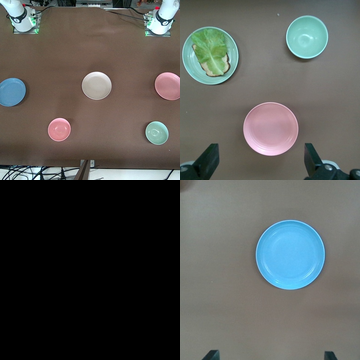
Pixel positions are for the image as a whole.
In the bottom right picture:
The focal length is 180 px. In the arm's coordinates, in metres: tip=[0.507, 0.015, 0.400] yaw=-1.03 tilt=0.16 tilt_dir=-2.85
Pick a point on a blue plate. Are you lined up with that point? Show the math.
Blue plate: at (290, 254)
Spot straight below the gripper: (285, 275)
Error right in the image ≈ 0.014 m
Error up in the image ≈ 0.063 m
Image right, in the arm's axes = (cos(yaw), sin(yaw)) = (cos(-1.03), sin(-1.03)) = (0.515, -0.857)
Image up, in the arm's axes = (-sin(yaw), cos(yaw)) = (0.857, 0.515)
Move = error right * image right + error up * image up = 0.014 * (0.515, -0.857) + 0.063 * (0.857, 0.515) = (0.061, 0.020) m
Target = tip + move = (0.507, 0.015) + (0.061, 0.020) = (0.568, 0.035) m
Distance to move = sqrt(0.061^2 + 0.020^2) = 0.064 m
Lined up (within 0.02 m)? 0.064 >= 0.02, so no
